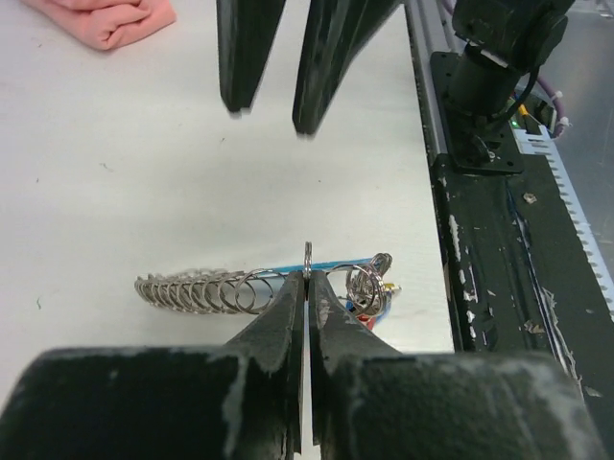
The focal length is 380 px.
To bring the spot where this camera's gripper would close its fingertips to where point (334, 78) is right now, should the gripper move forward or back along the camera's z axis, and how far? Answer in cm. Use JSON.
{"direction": "back", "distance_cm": 5.2}

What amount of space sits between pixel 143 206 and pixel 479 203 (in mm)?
301

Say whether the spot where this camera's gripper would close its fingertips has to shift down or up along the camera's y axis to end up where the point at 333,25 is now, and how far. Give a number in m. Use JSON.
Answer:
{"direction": "up", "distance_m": 0.066}

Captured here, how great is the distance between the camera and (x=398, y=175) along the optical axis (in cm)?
36.1

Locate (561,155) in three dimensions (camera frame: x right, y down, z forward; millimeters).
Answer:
(258, -77, 385)

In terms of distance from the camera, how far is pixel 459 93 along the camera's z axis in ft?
1.268

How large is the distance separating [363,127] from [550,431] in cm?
38.8

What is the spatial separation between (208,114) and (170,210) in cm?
12.8

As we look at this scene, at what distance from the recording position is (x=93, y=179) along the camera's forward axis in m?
0.339

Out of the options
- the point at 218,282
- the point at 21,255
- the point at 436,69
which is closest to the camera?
the point at 218,282

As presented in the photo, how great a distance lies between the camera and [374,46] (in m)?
0.484

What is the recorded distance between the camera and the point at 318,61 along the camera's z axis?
0.090 metres

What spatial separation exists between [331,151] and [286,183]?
61 mm

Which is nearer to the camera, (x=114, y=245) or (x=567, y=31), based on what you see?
(x=114, y=245)

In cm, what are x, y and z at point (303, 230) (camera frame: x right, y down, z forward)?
(-0.8, 0.1, 32.0)

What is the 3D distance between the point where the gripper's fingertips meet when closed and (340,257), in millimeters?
160

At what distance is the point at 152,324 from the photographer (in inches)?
10.56

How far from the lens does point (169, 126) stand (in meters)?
0.382

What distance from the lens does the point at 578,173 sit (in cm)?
37.2

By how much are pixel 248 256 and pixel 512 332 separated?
0.210 meters

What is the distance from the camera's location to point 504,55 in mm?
316

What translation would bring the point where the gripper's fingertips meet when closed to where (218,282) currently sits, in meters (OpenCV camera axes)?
(-0.065, 0.018, 0.117)

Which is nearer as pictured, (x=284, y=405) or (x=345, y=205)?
(x=284, y=405)

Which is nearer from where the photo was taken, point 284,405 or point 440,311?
point 284,405

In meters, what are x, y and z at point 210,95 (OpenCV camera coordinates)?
(-0.113, -0.148, 0.412)

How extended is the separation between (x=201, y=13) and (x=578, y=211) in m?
0.511

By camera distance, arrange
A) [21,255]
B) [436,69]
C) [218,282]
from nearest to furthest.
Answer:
[218,282] < [21,255] < [436,69]
